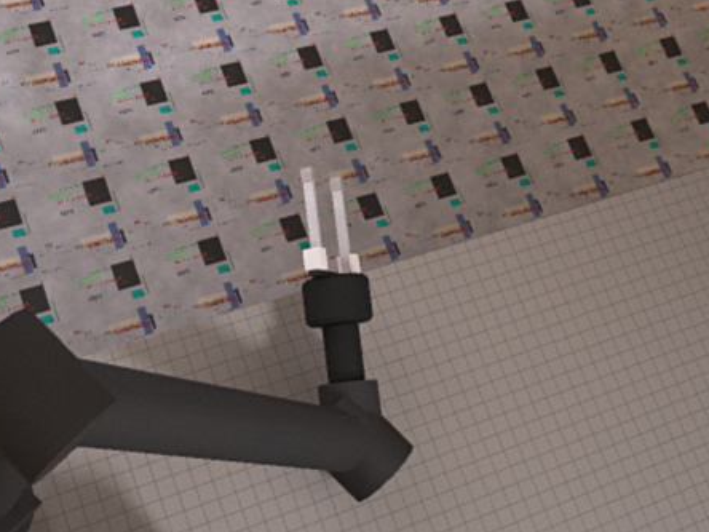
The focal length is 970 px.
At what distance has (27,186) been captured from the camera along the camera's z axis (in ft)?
5.995

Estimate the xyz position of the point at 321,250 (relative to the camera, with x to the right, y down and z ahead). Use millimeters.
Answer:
(-38, -18, 1114)

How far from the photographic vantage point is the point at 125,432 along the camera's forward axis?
760mm

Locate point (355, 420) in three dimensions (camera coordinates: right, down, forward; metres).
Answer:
(0.000, 0.172, 1.075)

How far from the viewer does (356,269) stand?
3.893 ft

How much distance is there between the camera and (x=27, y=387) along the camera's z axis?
67.2cm

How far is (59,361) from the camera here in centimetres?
69.3

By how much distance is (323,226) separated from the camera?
6.567ft

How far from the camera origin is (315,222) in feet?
3.700

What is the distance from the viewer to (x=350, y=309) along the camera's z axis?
43.71 inches

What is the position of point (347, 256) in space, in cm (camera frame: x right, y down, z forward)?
(-1.0, -1.2, 118.6)

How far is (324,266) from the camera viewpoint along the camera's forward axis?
111.4 centimetres
